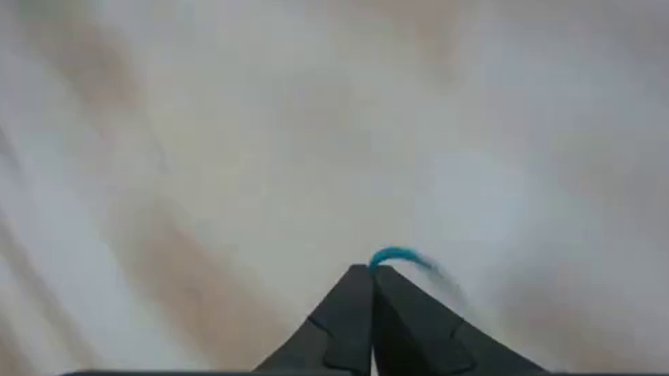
> Say the depth of the spot at pixel (177, 280).
The spot at pixel (177, 280) sits about 19.7cm away.
> The spot at pixel (217, 222) is how far from the camera?
Approximately 20.2cm.
> Tell me the distance between the camera and the spot at pixel (311, 358).
Close to 6.1cm.
